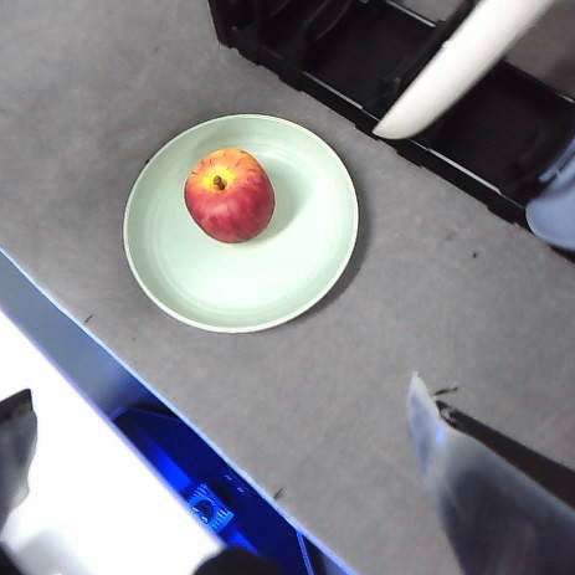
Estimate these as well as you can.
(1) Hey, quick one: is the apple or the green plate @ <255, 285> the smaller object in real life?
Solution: apple
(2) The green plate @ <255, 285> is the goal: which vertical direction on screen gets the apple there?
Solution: down
